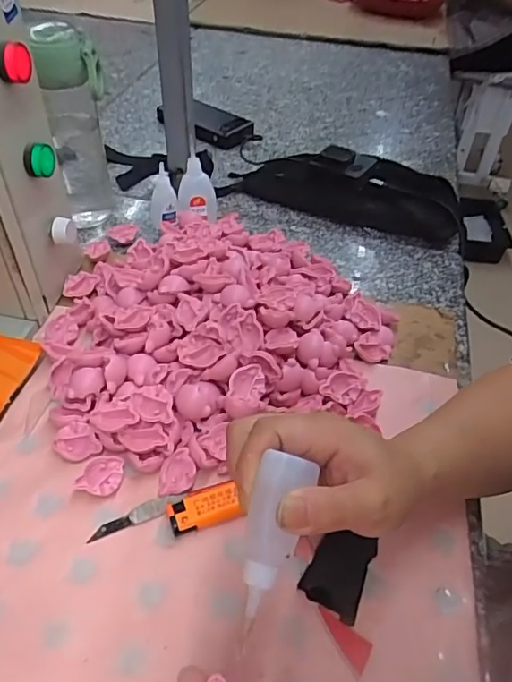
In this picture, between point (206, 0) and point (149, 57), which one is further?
point (206, 0)

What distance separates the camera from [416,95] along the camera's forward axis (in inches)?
36.96

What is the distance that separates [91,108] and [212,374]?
1.125 ft

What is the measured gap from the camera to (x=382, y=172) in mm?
708

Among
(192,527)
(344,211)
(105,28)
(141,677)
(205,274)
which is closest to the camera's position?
(141,677)

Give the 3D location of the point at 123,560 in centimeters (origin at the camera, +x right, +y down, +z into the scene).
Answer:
(-8.8, 14.6, 35.6)

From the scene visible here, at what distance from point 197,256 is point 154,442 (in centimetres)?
19.7

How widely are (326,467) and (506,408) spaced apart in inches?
6.97

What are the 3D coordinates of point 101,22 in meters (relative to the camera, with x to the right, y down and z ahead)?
(-0.311, -0.641, 1.079)

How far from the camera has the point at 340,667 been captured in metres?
0.311

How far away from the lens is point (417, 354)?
0.505 metres

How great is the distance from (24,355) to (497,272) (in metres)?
1.509

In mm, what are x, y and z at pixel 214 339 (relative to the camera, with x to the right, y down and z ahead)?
(-34, -1, 436)

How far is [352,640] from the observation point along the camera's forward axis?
12.69 inches

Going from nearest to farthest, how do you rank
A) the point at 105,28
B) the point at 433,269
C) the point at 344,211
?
the point at 433,269, the point at 344,211, the point at 105,28

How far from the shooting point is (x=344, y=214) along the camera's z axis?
2.223 feet

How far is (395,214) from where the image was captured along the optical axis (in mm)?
674

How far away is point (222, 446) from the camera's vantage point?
0.404 meters

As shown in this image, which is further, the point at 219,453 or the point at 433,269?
the point at 433,269

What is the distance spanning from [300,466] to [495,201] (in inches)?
70.62

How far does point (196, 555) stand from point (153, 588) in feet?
0.110

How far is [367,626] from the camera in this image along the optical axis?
32.8 centimetres

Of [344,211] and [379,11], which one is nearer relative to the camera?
[344,211]
